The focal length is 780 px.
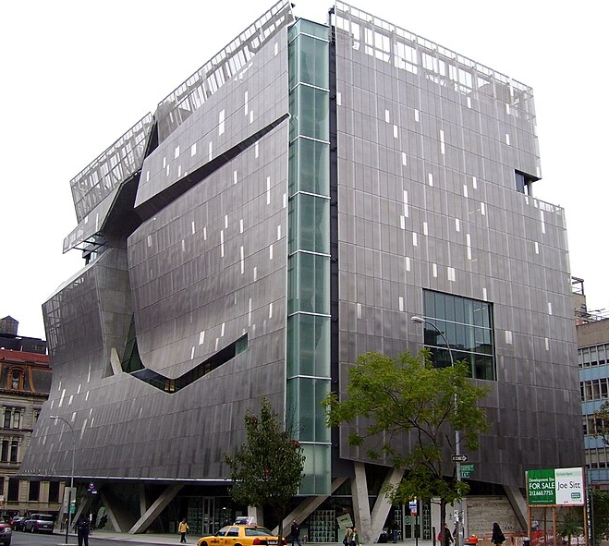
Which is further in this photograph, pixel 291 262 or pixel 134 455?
pixel 134 455

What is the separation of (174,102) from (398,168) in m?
25.4

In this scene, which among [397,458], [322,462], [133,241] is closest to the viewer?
[397,458]

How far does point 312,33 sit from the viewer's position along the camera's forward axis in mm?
57886

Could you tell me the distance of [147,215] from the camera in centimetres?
7592

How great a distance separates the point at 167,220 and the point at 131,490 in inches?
982

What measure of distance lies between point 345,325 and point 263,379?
6.64 metres

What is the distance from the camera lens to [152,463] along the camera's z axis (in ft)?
205

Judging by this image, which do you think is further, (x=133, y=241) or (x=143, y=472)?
(x=133, y=241)

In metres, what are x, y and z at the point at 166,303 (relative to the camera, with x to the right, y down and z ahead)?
(-12.33, 2.73, 69.55)

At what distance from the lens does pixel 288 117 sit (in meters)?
56.0

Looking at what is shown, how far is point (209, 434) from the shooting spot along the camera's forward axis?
56.4 metres

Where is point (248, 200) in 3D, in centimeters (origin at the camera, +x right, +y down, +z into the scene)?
(-430, -550, 5922)

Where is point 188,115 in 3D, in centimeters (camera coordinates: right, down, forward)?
(-1075, -1458, 7168)

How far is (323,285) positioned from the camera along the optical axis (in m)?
53.5

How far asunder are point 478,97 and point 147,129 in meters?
32.3

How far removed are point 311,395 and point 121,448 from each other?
25.2 meters

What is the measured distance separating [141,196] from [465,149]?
3083 cm

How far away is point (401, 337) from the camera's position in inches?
2205

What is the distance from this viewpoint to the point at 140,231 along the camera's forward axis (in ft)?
245

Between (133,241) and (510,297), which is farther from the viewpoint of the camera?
(133,241)

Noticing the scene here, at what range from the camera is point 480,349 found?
61.2m

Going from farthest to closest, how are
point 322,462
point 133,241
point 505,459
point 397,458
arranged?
point 133,241, point 505,459, point 322,462, point 397,458
